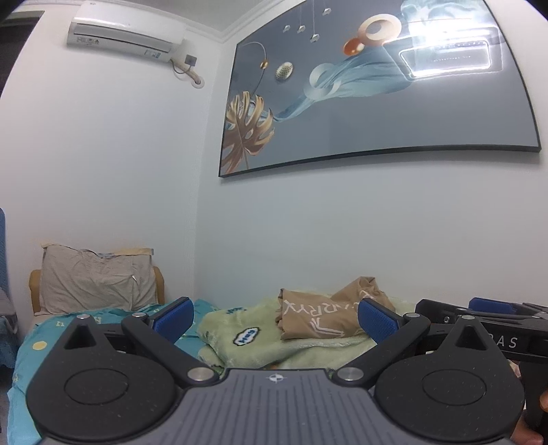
So how far away from us is the surface at (400, 173) in this picture, in cm? Roughly is fine. Say it as you would aloud.
Answer: sixty-nine centimetres
Checking: how far is the surface at (65, 196) from the surface at (281, 24), in cm? Roughly is fine. Say it as you would aloud.
Answer: one hundred fifty-six centimetres
I'd like the distance from the camera to the surface at (65, 196). [cm] Roughly is fine. Say it as you would aloud.
Answer: one hundred nine centimetres
The surface at (281, 24) — depth, in cm? Roughly is fine. Say it as you would aloud.
Answer: one hundred four centimetres
